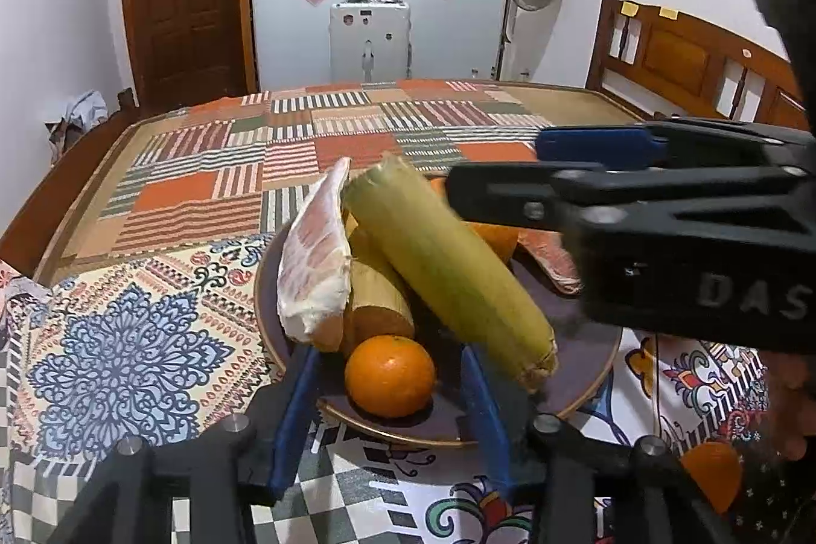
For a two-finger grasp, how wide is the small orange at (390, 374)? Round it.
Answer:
3 cm
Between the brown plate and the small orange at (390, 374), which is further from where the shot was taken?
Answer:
the brown plate
